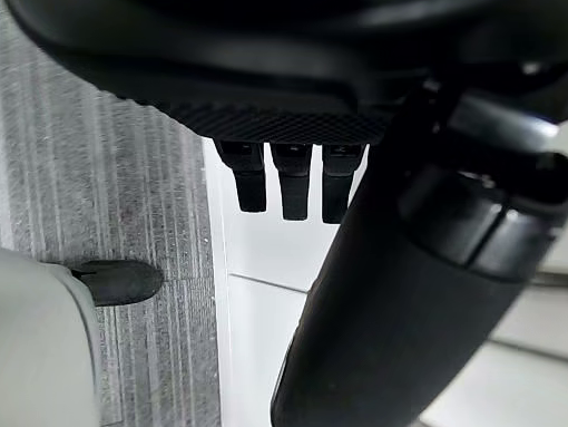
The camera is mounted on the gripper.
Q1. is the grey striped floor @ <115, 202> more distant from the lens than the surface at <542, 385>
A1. yes

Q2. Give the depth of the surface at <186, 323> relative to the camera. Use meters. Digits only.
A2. 0.570

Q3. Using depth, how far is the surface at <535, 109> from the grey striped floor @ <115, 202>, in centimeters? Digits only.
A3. 58.5

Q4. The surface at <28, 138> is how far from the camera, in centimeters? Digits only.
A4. 52.1

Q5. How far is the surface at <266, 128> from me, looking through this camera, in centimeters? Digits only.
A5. 7.8

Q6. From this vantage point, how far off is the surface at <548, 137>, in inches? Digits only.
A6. 1.7

